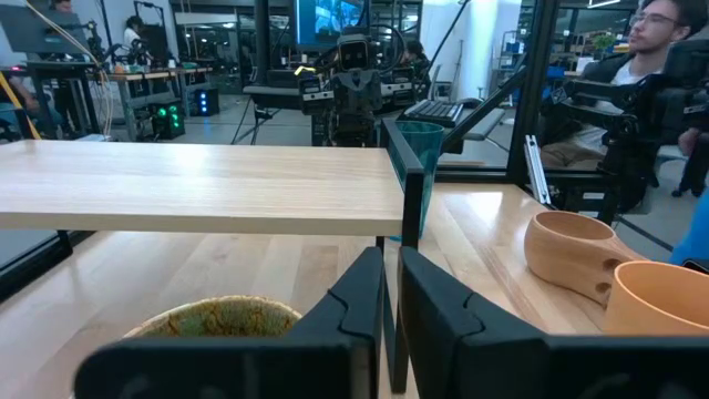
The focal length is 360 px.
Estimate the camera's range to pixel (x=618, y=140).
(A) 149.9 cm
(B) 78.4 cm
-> B
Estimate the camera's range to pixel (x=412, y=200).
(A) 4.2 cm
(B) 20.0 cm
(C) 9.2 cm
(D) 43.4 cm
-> B
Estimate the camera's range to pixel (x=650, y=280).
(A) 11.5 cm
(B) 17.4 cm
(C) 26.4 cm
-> C
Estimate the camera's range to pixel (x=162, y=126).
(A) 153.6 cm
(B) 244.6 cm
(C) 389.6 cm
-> C
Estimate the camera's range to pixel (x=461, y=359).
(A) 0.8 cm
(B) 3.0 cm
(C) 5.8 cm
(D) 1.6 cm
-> C
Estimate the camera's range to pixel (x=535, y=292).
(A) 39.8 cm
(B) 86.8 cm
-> A
